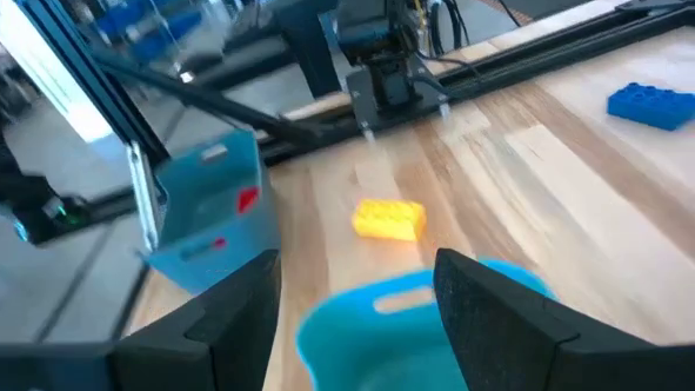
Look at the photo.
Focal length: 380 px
Hey, is the blue block at (656, 106) within 100 cm of your fingertips right now?
[A] Yes
[B] No
-> [A] Yes
From fingertips to the yellow block at (385, 218), what's the distance?
[A] 13.9 cm
[B] 7.4 cm
[C] 26.3 cm
[D] 49.7 cm
-> [C] 26.3 cm
